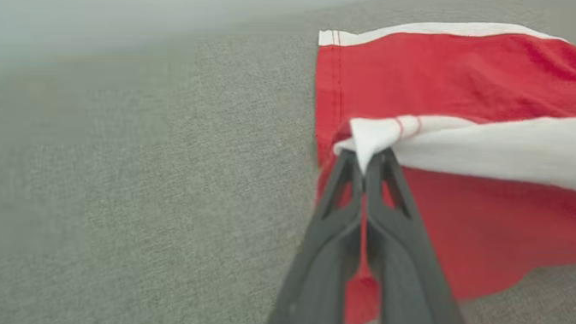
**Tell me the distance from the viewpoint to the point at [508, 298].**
209 millimetres

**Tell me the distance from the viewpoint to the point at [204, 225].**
242 millimetres

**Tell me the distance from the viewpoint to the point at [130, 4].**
468 millimetres

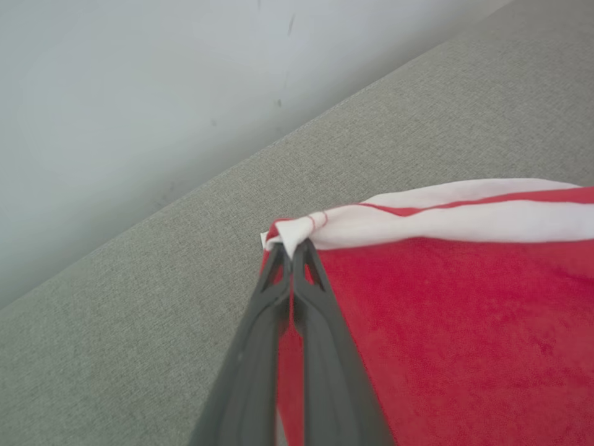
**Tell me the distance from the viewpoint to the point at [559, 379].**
156 millimetres

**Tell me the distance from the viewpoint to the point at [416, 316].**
177 millimetres

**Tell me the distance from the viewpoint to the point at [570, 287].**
175 millimetres

